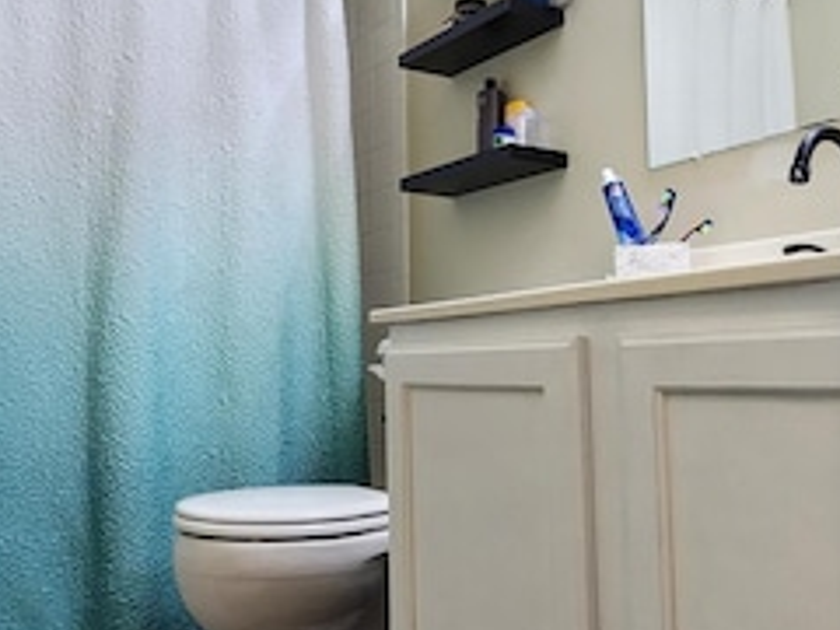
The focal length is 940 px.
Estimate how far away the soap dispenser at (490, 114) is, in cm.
191.0
